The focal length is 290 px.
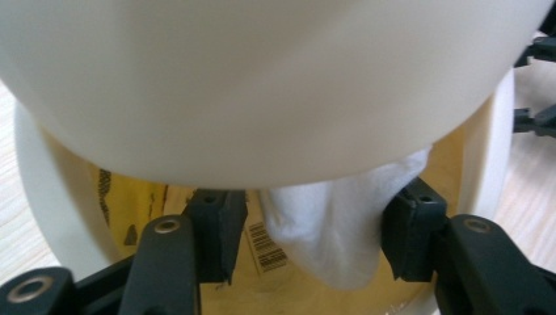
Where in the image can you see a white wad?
(328,230)

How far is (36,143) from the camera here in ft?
0.197

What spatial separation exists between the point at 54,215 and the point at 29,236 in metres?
0.189

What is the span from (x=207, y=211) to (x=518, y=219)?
277 mm

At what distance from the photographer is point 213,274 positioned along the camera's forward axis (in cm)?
7.3

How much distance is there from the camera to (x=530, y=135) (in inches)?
10.90

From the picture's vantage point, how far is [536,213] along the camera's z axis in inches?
9.49

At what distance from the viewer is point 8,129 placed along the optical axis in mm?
236

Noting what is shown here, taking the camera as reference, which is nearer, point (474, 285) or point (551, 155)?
point (474, 285)

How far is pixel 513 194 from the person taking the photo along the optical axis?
0.807ft

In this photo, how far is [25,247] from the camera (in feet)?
0.647

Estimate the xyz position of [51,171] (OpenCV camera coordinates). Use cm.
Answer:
(-5.0, 0.3, 6.2)

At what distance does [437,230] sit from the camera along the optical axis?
71 millimetres

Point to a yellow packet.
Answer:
(274, 247)

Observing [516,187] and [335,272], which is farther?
[516,187]

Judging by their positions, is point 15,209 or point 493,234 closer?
point 493,234

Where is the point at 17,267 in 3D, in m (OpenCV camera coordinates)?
(-0.176, 0.074, 0.192)

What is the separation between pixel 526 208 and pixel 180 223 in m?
0.295

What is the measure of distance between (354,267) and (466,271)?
0.134ft
